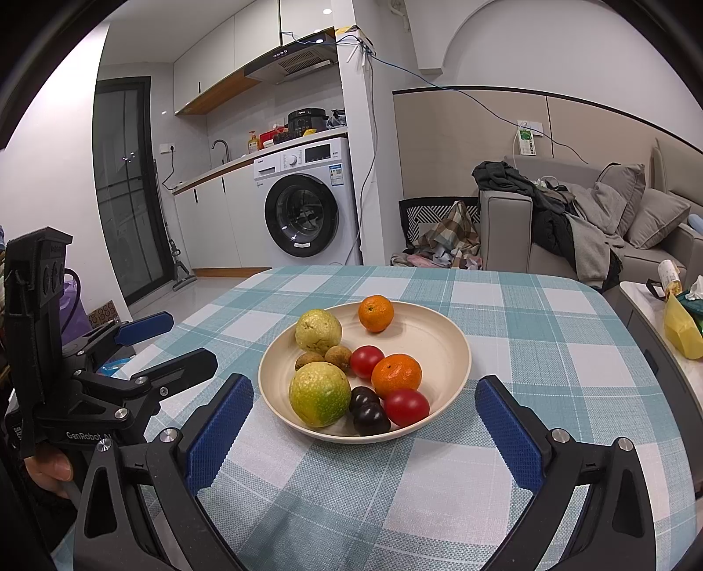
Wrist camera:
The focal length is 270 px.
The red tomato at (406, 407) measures 2.8 cm across.
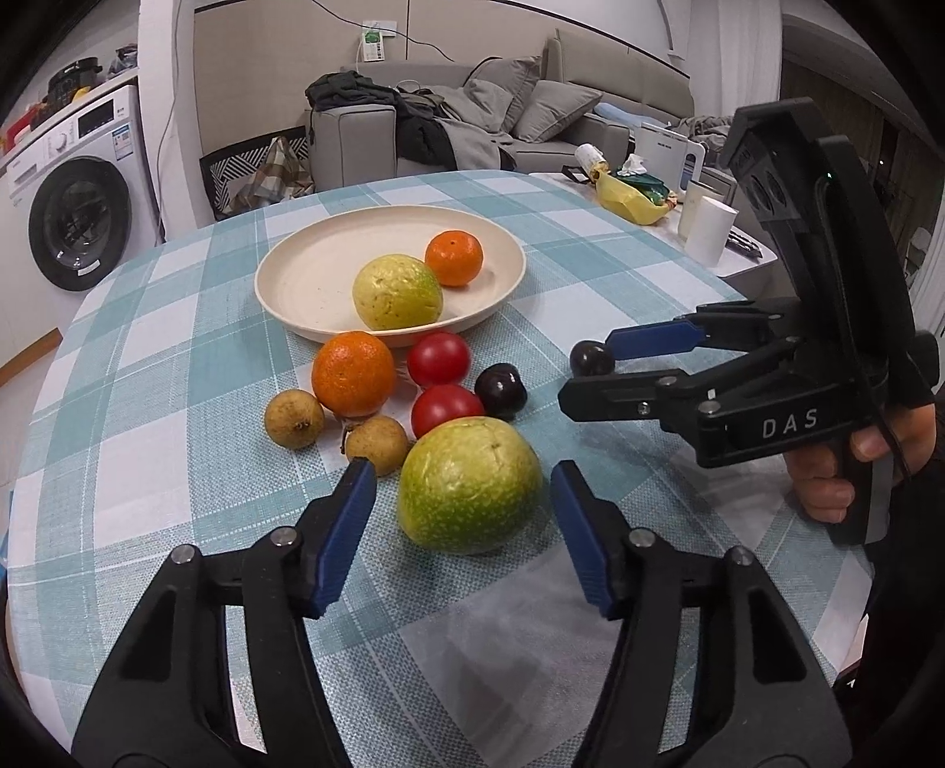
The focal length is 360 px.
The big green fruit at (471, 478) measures 4.6 cm across.
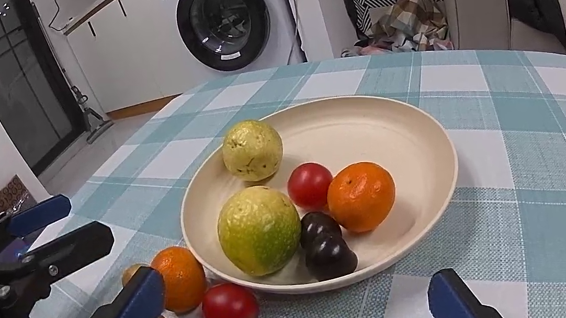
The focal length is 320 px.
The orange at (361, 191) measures 3.9 cm across.
